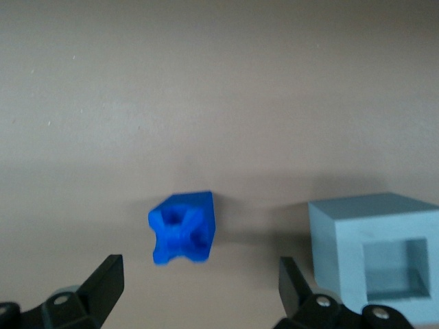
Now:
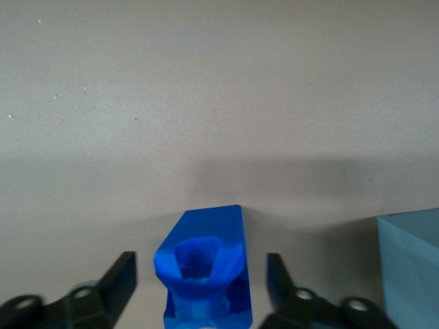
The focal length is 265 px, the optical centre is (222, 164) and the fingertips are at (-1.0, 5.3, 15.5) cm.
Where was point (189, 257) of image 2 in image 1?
[170, 216]
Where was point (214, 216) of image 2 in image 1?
[191, 197]
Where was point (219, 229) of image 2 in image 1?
[192, 202]
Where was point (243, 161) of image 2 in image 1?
[215, 160]
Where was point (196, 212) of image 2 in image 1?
[179, 195]
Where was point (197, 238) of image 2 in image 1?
[176, 205]
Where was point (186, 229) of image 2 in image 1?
[169, 201]
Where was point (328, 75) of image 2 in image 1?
[274, 101]
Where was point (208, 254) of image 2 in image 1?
[182, 214]
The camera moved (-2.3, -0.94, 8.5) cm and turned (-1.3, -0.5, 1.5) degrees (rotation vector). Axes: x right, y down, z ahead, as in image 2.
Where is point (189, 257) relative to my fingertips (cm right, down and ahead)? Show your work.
Match in image 1: (170, 216)
Lens distortion: small
Without the rotation = (170, 216) rotated by (1.3, 0.5, -1.5) degrees = (174, 211)
Disparity in y = 211 − 257 = -46 px
Pixels from centre = 211 − 164 = 47 px
Depth = (focal length × move down − pixels from centre × move ahead) / disparity = (265 × (-0.94) − 47 × 8.5) / (-46) = (-249.1 − 399.5) / (-46) = -648.6 / (-46) = 14.1 cm
Right of the camera = (x − centre x) × depth / focal length = (189 − 222) × 14.1 / 265 = -1.8 cm
Down from the camera = (y − centre y) × depth / focal length = (257 − 164) × 14.1 / 265 = 4.9 cm
Offset = (right, down, depth) − fingertips = (-1.8, 4.9, 14.1) − (-1.0, 5.3, 15.5) = (-0.8, -0.4, -1.4) cm
Is that point where the fingertips would close? yes
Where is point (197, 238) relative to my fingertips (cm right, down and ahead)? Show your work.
Match in image 1: (176, 205)
Lens distortion: small
Without the rotation = (176, 205) rotated by (1.3, 0.5, -1.5) degrees = (180, 200)
Disparity in y = 200 − 238 = -38 px
Pixels from centre = 200 − 164 = 36 px
Depth = (focal length × move down − pixels from centre × move ahead) / disparity = (265 × (-0.94) − 36 × 8.5) / (-38) = (-249.1 − 306) / (-38) = -555.1 / (-38) = 14.6 cm
Right of the camera = (x − centre x) × depth / focal length = (197 − 222) × 14.6 / 265 = -1.4 cm
Down from the camera = (y − centre y) × depth / focal length = (238 − 164) × 14.6 / 265 = 4.1 cm
Offset = (right, down, depth) − fingertips = (-1.4, 4.1, 14.6) − (-1.0, 5.3, 15.5) = (-0.4, -1.2, -0.9) cm
Is that point where the fingertips would close? maybe
